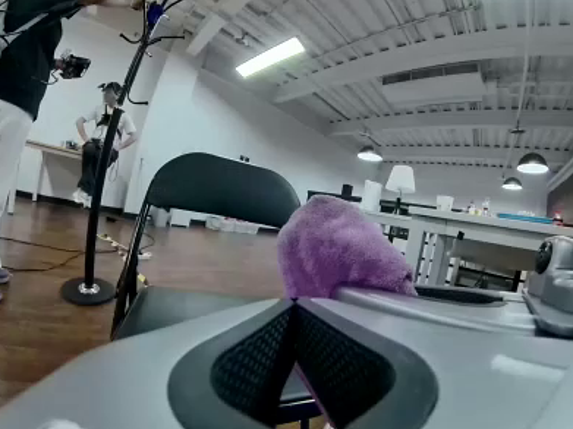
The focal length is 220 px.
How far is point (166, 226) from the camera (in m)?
2.887
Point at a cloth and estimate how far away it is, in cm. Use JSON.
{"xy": [340, 248], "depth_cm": 12.8}
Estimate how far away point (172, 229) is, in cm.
279.6
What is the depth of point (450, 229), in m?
0.613
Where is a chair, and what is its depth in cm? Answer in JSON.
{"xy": [216, 188], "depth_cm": 59.6}
